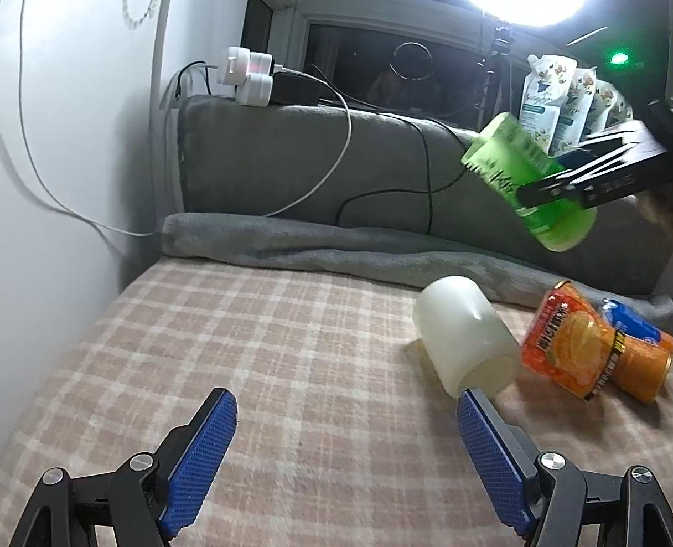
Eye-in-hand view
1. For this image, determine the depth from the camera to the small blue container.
Roughly 30.0 cm.
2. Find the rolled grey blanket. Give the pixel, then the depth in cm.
column 298, row 247, 41.3 cm
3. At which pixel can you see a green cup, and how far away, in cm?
column 501, row 155, 23.7 cm
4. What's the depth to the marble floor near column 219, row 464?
Marble floor not found.
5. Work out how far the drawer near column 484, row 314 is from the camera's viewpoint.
No drawer visible.
